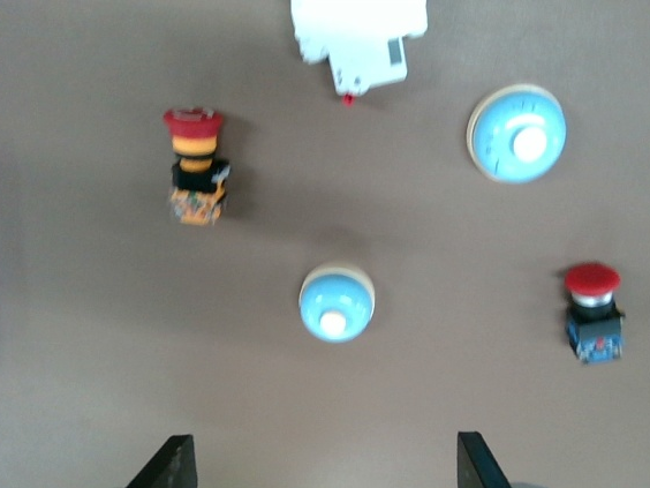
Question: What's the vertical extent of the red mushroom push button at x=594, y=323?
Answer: 3.2 centimeters.

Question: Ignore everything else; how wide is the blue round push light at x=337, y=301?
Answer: 5.9 centimeters.

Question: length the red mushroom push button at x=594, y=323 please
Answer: 8.2 centimeters.

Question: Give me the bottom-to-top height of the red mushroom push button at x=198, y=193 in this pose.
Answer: 2.9 centimeters.

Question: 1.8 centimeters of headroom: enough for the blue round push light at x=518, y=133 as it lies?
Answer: No.

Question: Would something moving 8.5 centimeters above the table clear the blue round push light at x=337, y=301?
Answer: Yes.

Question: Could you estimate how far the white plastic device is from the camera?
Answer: 26.3 centimeters.

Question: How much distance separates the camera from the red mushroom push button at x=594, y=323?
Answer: 34.8 centimeters.

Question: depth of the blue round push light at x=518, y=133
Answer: 28.5 centimeters.

